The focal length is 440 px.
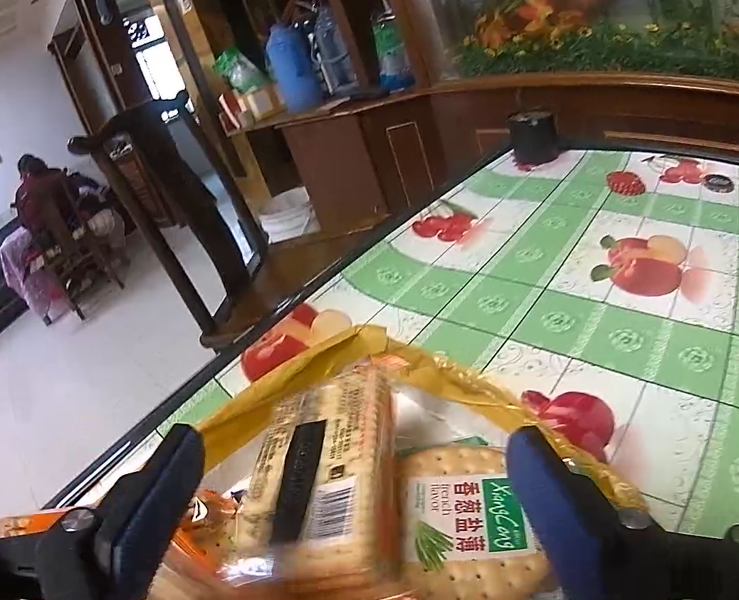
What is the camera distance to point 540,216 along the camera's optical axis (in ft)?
1.259

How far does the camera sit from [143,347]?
199.7cm

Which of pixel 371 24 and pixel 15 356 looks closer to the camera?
pixel 371 24

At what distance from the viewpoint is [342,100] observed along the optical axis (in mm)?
1429

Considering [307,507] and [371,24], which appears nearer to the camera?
[307,507]

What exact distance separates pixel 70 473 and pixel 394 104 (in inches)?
72.72

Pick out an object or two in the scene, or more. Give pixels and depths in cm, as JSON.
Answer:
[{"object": "green checked fruit-print cloth", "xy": [698, 332], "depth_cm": 21.7}, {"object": "orange-trimmed packet", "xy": [320, 529], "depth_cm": 11.6}, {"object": "round green-label cracker packet", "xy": [466, 524], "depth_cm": 13.3}]

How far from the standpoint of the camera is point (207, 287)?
231.1cm

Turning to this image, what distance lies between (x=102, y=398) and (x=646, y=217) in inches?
83.47

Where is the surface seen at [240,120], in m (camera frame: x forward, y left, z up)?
(1.752, 0.560, 0.791)

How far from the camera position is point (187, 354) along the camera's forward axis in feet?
5.972

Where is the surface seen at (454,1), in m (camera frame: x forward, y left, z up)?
(1.097, -0.268, 0.911)

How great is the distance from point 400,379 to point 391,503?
0.338 feet

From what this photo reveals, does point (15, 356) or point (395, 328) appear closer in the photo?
point (395, 328)

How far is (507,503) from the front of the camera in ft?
0.458

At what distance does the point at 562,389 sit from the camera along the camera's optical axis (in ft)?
0.737

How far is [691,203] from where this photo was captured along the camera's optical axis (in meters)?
0.329

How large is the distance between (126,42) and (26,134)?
1738 millimetres
